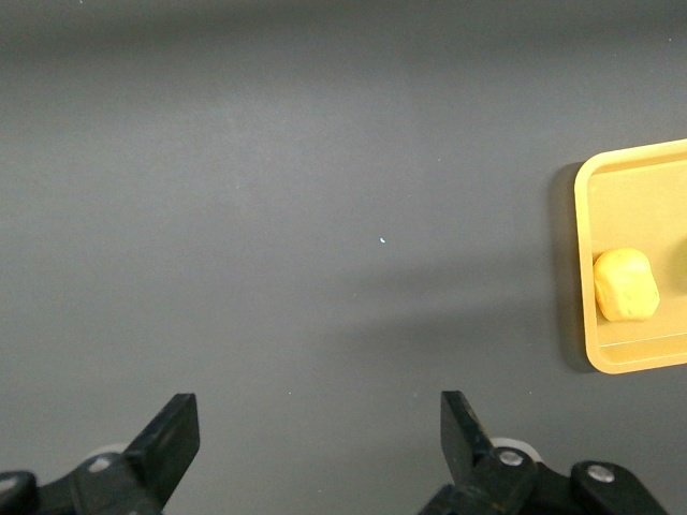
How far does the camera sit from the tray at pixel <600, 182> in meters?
Somewhere near 0.491 metres.
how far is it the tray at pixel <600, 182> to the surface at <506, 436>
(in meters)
About 0.340 metres.
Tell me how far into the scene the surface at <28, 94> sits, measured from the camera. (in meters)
Approximately 0.471 metres.
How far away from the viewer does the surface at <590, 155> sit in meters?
I'd estimate 0.487 metres.
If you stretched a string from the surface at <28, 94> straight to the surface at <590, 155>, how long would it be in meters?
Around 0.655 metres, point to point.
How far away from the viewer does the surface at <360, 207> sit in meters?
0.495 metres from the camera.
